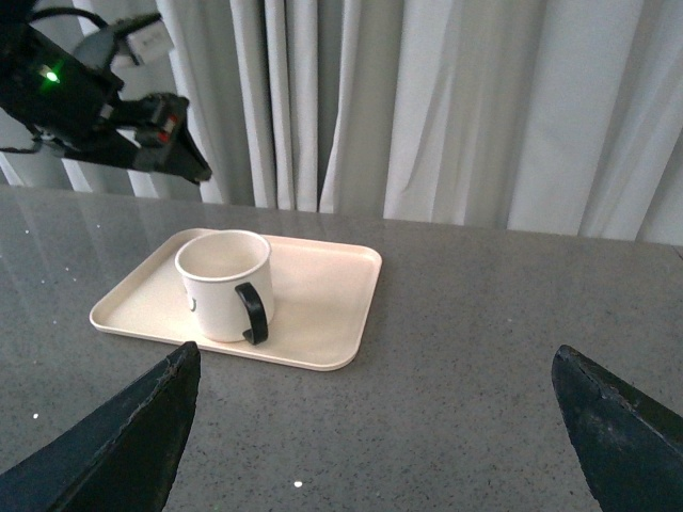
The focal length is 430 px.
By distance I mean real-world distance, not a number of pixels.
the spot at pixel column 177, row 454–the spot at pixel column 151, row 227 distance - 66.5cm
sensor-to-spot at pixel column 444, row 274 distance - 56.2cm
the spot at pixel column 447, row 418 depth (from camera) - 36.7cm
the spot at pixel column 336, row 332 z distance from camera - 46.4cm
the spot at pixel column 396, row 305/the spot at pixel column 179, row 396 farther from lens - the spot at pixel column 396, row 305
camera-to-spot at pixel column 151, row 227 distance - 68.6cm
